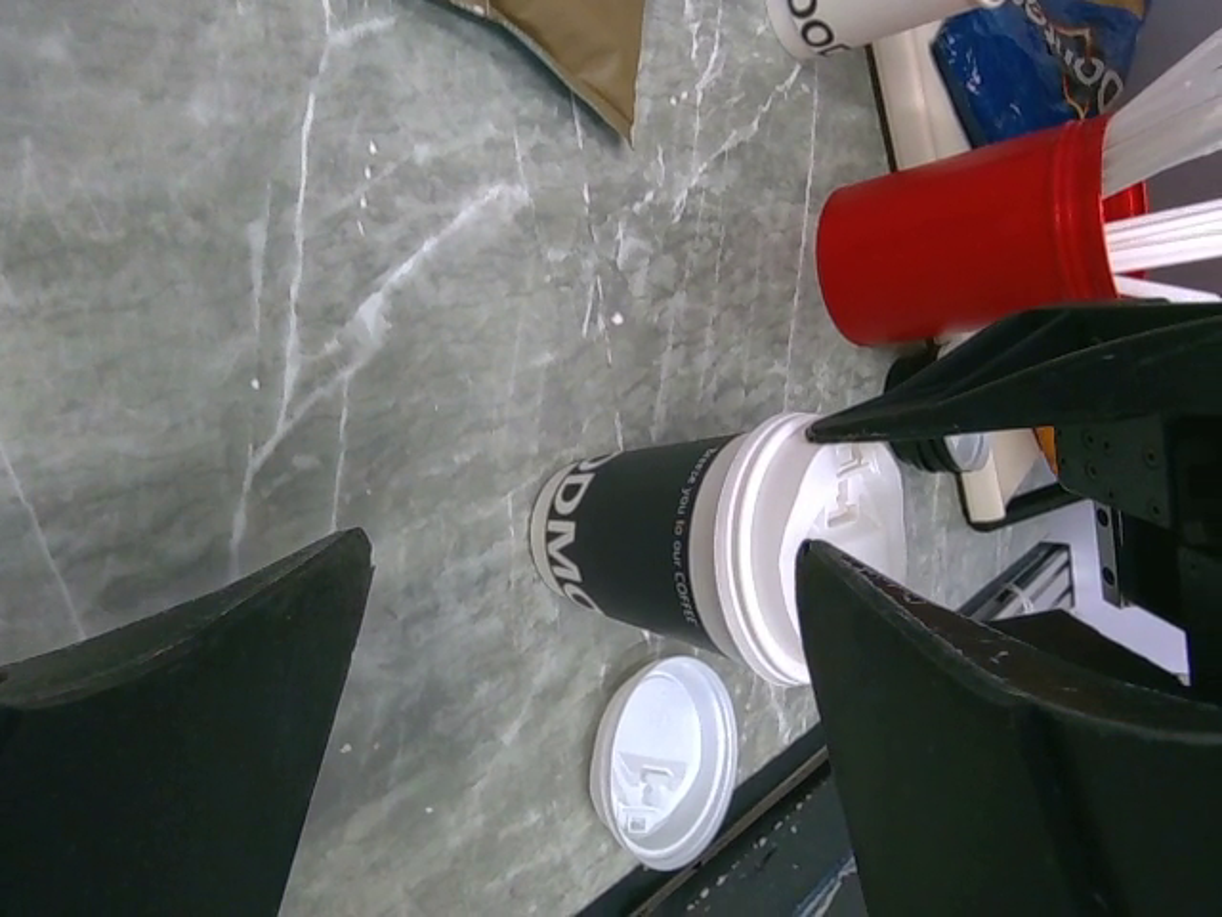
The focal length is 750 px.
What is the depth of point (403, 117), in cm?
27.1
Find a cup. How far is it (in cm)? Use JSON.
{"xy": [669, 539], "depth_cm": 24.1}
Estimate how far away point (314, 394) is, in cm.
24.8
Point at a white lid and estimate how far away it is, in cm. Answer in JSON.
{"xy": [663, 768], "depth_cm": 35.4}
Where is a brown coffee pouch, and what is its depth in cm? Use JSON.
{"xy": [587, 39], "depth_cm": 30.4}
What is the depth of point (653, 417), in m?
0.361
